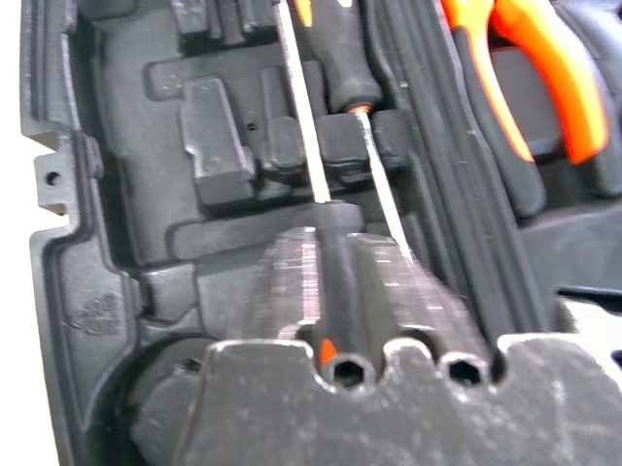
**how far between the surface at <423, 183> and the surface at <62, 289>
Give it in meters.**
Roughly 0.127 meters.

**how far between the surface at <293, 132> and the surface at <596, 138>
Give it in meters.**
Roughly 0.112 meters.

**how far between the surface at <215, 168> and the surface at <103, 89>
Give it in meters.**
Roughly 0.069 meters.

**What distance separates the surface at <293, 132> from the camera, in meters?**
It's roughly 0.138 meters from the lens.

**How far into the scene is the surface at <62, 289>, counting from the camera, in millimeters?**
About 123 millimeters from the camera.

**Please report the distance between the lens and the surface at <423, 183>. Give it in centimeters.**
Estimated at 13.7 centimeters.

